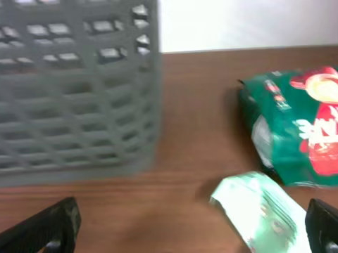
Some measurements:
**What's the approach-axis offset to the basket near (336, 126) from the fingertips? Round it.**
18cm

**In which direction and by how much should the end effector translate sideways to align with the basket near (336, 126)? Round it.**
17cm right

